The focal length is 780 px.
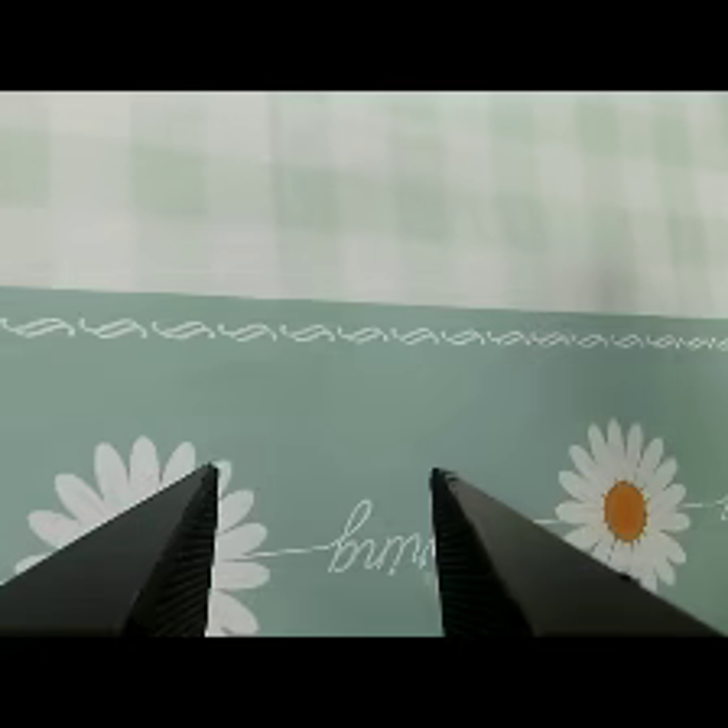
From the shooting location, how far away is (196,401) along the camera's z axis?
1.290 ft

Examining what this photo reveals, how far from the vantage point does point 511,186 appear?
0.514 meters

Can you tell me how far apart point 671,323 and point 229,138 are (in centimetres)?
34.2

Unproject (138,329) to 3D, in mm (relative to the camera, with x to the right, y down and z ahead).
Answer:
(-99, -23, 386)

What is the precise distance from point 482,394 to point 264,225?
0.166 meters

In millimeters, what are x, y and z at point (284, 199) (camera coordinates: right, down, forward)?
(-31, -99, 436)

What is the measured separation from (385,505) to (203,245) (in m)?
0.172

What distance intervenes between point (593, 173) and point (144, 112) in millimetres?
316

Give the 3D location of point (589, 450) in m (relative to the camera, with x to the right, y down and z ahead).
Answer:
(0.163, 0.048, 0.509)

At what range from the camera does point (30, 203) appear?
0.373m

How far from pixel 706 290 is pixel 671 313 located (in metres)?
0.046

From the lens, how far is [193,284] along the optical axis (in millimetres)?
404

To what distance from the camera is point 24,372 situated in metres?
0.359

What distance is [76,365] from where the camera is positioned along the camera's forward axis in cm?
37.0

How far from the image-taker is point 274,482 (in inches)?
15.95

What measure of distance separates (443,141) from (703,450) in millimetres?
288

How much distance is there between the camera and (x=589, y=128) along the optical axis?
55.7 centimetres

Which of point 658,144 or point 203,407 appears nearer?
point 203,407

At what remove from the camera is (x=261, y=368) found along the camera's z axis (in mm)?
412

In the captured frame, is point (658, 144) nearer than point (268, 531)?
No
